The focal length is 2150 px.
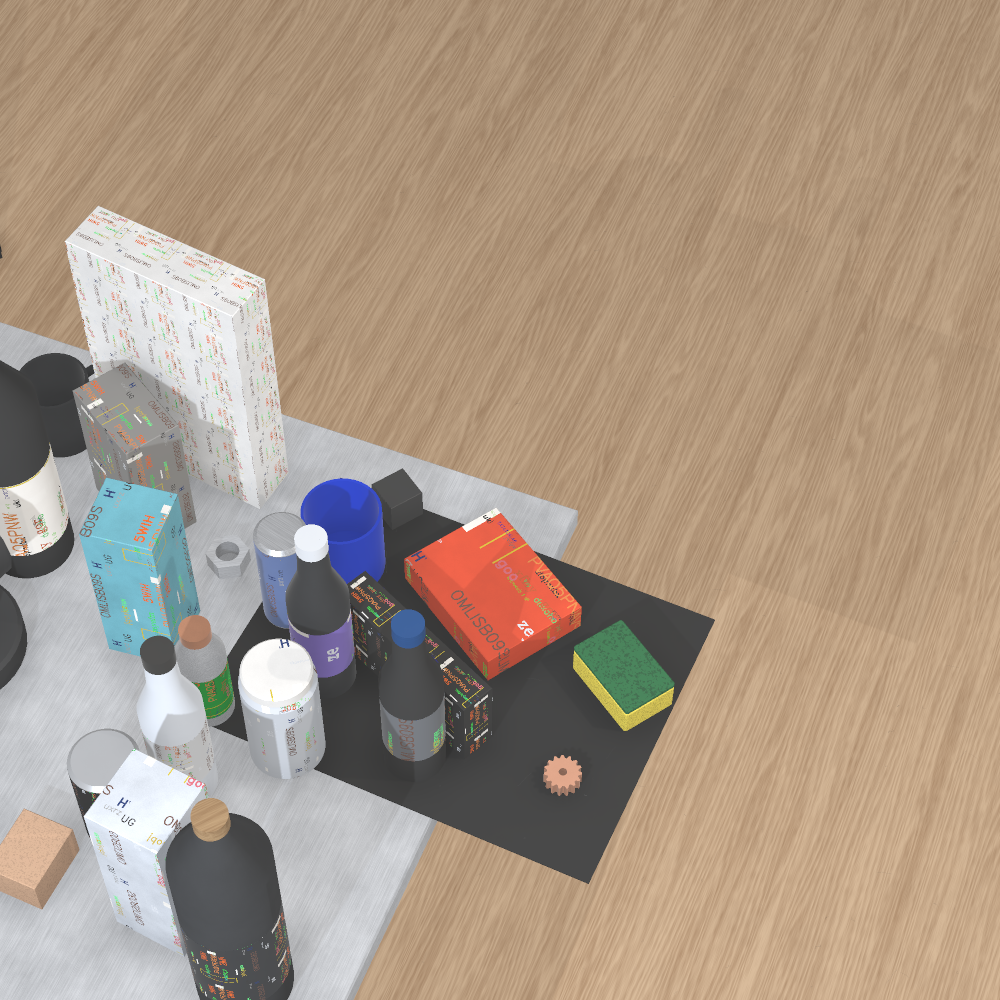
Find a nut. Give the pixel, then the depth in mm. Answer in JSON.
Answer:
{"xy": [225, 548], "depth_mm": 2203}

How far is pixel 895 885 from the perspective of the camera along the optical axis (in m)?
2.71

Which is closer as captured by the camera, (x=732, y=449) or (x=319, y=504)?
(x=319, y=504)

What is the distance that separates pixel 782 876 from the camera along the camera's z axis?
2.71m

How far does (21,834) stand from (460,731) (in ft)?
1.36

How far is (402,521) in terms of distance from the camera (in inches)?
87.67

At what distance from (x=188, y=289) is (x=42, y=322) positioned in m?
1.30

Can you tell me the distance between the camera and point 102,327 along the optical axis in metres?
2.14

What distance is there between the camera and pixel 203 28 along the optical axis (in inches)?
143.64

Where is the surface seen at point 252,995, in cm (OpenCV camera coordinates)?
(-21.5, 43.0, 186.2)

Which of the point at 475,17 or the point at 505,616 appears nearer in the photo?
the point at 505,616

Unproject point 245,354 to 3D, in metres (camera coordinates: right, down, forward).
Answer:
(-0.244, -0.139, 2.057)

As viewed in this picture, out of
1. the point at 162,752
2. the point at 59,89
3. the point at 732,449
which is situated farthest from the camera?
the point at 59,89

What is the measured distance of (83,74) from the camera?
3580 mm

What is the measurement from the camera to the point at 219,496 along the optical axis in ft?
7.39

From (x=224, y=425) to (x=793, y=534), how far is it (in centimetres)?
112.2

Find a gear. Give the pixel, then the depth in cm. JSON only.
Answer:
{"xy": [562, 775], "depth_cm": 205.8}

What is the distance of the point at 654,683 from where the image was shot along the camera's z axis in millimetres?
2074

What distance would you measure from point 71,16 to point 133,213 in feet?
1.60
